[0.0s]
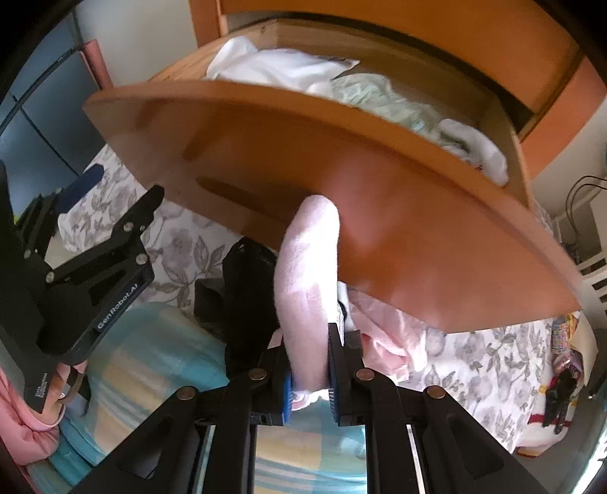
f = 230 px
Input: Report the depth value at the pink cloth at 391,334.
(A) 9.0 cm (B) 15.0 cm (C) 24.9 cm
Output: C
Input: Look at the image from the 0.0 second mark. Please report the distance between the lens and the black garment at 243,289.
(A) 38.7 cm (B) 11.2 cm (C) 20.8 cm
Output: C
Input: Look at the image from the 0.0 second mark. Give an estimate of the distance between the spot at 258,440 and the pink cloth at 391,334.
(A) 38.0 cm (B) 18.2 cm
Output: B
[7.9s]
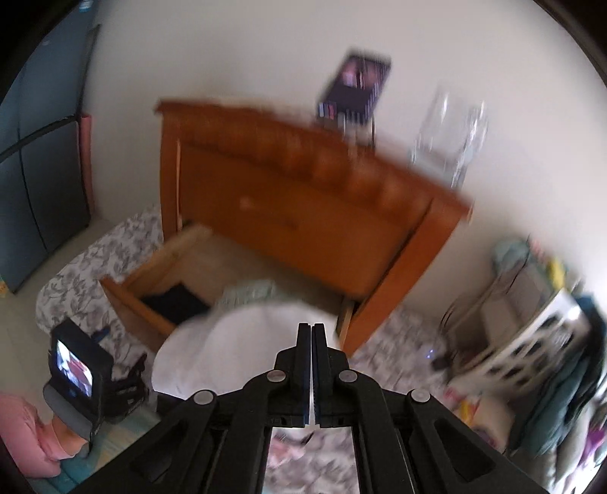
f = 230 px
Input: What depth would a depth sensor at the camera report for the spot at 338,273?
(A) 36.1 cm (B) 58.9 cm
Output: A
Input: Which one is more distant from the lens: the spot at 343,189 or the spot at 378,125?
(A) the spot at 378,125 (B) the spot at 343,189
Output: A
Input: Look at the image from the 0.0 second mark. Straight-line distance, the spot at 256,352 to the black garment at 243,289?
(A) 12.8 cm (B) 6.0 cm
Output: B
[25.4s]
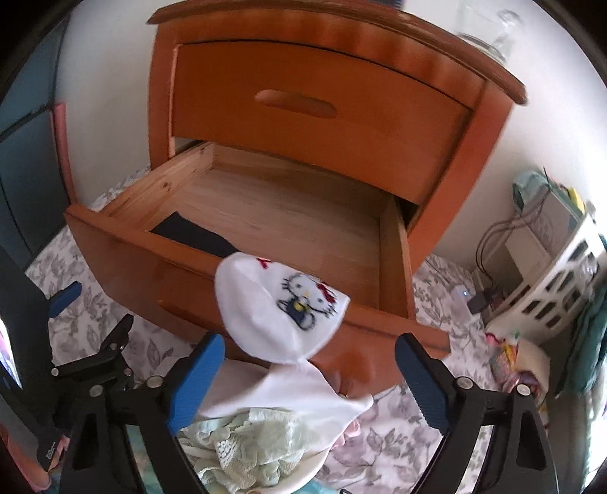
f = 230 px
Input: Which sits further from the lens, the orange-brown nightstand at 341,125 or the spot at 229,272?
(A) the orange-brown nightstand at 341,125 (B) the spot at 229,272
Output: A
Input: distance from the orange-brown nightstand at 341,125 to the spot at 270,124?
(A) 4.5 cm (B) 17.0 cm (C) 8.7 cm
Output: C
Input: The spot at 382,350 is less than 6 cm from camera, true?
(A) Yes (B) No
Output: B
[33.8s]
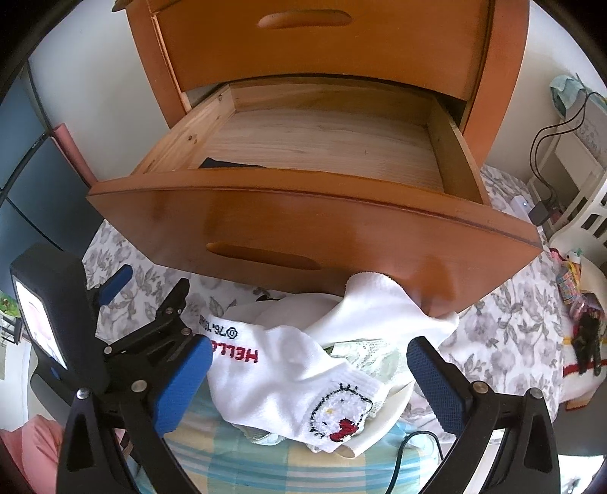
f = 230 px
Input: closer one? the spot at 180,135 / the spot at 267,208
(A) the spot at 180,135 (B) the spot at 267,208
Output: B
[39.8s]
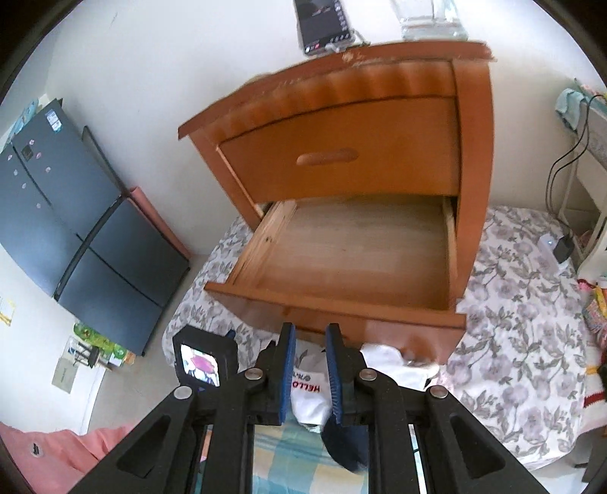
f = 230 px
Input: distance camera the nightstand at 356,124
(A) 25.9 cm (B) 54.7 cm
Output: A
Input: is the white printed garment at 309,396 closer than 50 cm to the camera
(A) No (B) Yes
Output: B
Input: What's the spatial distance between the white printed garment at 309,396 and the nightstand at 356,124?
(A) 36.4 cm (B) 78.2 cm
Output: A
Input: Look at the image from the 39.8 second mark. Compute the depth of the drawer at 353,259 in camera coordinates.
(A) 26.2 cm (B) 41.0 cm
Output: B
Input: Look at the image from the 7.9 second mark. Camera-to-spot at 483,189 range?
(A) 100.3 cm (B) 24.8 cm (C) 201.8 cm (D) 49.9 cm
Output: D
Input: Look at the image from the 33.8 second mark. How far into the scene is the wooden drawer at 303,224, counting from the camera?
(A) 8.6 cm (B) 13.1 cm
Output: B
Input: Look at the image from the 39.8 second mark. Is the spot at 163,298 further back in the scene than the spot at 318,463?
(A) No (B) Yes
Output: B
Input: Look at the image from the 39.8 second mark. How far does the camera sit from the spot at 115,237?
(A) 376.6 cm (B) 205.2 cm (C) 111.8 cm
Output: C
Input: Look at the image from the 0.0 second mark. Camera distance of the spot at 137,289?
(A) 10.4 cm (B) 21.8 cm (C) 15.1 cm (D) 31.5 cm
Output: A
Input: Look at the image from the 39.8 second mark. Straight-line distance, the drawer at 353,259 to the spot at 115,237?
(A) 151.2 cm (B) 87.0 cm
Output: A
